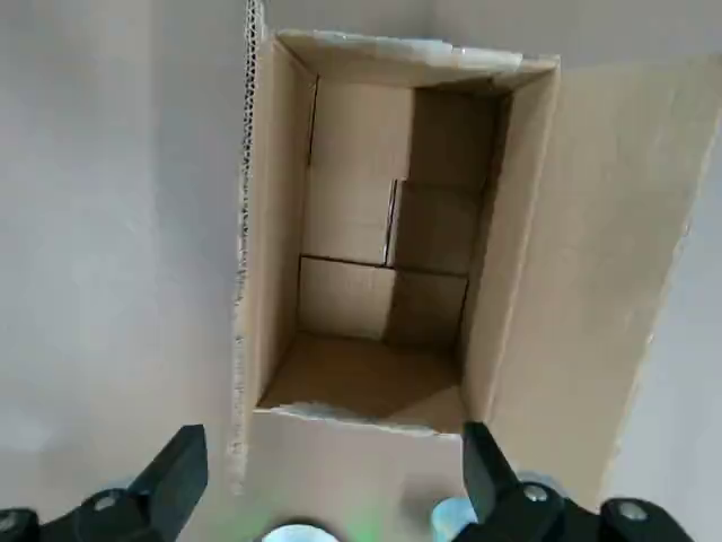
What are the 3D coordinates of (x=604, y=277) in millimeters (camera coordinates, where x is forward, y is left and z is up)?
(317, -177, -3)

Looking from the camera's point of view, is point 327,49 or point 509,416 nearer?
point 327,49

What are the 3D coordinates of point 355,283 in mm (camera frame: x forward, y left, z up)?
(592, 9, -15)

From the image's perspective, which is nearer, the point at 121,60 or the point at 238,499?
the point at 121,60

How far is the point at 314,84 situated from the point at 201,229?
242 millimetres

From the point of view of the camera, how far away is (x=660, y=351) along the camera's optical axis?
23.28 inches

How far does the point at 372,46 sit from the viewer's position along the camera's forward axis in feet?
1.121

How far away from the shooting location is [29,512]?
9.5 centimetres

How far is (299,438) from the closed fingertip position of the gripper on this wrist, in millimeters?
552

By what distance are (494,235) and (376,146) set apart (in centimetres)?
18.7

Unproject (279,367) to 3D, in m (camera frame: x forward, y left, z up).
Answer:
(0.516, 0.098, -0.112)

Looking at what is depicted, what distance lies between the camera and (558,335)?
353mm

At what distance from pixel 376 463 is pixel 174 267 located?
0.416 meters

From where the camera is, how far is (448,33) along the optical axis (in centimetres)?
51.1

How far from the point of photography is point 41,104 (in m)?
0.565

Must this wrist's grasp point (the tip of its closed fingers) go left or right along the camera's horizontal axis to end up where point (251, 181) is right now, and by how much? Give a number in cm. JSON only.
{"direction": "left", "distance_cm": 7.3}

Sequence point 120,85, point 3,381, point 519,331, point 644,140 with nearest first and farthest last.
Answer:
point 644,140 → point 519,331 → point 120,85 → point 3,381

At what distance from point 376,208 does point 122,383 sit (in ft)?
1.533

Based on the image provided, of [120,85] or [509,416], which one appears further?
[120,85]

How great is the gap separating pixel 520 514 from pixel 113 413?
73.9 centimetres

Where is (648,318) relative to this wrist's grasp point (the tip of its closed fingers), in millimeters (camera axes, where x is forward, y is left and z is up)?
(135, -200, 24)

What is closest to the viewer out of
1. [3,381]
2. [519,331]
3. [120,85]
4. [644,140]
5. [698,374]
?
[644,140]

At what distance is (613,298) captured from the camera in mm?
312

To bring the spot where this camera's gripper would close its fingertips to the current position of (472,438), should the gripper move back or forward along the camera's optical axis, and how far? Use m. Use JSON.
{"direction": "back", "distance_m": 0.028}

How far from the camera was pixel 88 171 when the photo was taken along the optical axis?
58.2cm

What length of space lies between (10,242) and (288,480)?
0.535 metres

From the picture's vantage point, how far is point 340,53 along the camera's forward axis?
1.208 feet
